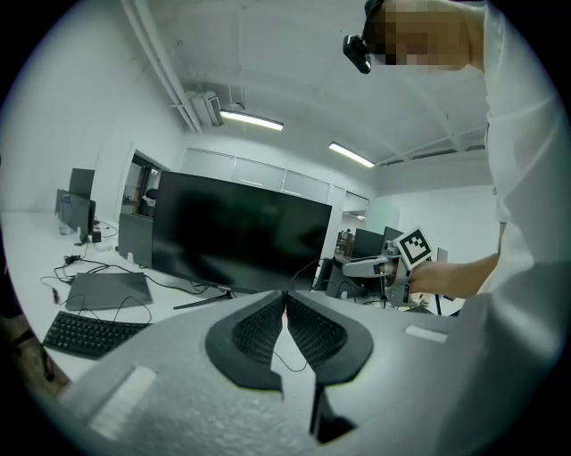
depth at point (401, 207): 2.84 m
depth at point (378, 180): 3.69 m
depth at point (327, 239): 3.49 m
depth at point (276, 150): 3.06 m
